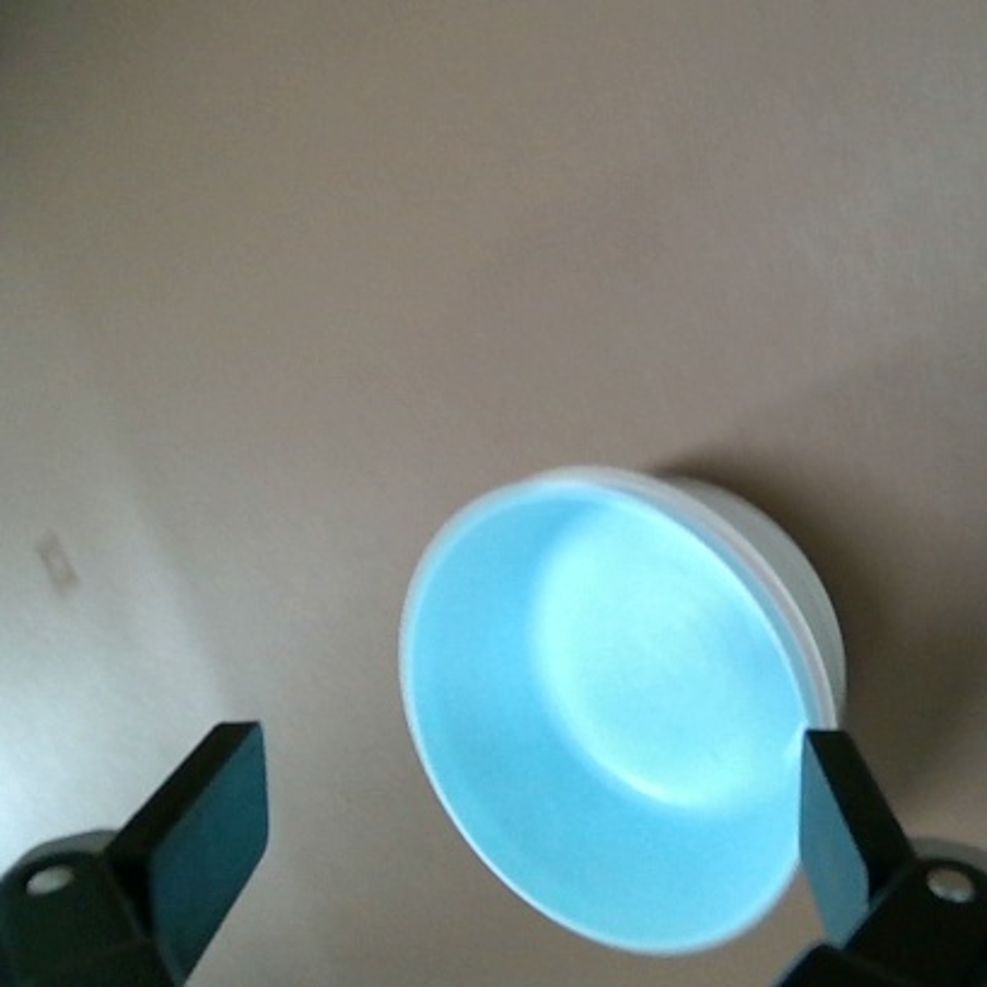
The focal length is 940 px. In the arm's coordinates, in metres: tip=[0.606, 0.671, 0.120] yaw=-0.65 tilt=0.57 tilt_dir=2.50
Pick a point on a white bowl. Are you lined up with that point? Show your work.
White bowl: pixel (807, 577)
Where the gripper would land: (787, 580)
Offset right in the picture ≈ 0.004 m
Offset up in the picture ≈ 0.001 m
Picture right, in the arm's axes = (cos(yaw), sin(yaw)) = (cos(-0.65), sin(-0.65)) = (0.796, -0.605)
Picture up, in the arm's axes = (-sin(yaw), cos(yaw)) = (0.605, 0.796)
Move = offset right * picture right + offset up * picture up = 0.004 * (0.796, -0.605) + 0.001 * (0.605, 0.796) = (0.004, -0.002) m
New position = tip + move = (0.606, 0.671) + (0.004, -0.002) = (0.610, 0.669) m
Distance to move = sqrt(0.004^2 + (-0.002)^2) = 0.004 m
Lined up (within 0.02 m)? 0.004 < 0.02, so yes
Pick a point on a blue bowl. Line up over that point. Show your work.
Blue bowl: pixel (614, 734)
Where the gripper would land: (787, 580)
Offset right in the picture ≈ -0.051 m
Offset up in the picture ≈ -0.054 m
Picture right, in the arm's axes = (cos(yaw), sin(yaw)) = (cos(-0.65), sin(-0.65)) = (0.796, -0.605)
Picture up, in the arm's axes = (-sin(yaw), cos(yaw)) = (0.605, 0.796)
Move = offset right * picture right + offset up * picture up = -0.051 * (0.796, -0.605) + (-0.054) * (0.605, 0.796) = (-0.073, -0.012) m
New position = tip + move = (0.606, 0.671) + (-0.073, -0.012) = (0.533, 0.659) m
Distance to move = sqrt((-0.073)^2 + (-0.012)^2) = 0.074 m
Lined up already (within 0.02 m)? 0.074 >= 0.02, so no
